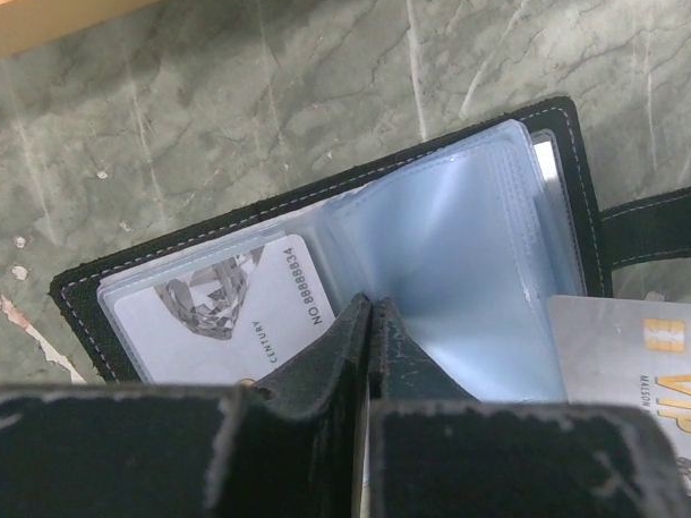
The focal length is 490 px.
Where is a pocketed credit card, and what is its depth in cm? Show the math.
Location: (216, 324)
Edge pixels: (135, 358), (321, 283)
Size in the image = √((321 - 135)² + (358 - 283)²) = 201 px
Actual size ≈ 5.6 cm
Depth = focal length × actual size / size in the image = 490 × 5.6 / 201 = 13.7 cm
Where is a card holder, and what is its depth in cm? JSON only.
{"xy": [570, 256], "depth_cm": 16.1}
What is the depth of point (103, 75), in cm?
12.5
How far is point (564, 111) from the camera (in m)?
0.151
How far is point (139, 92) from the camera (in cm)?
12.7
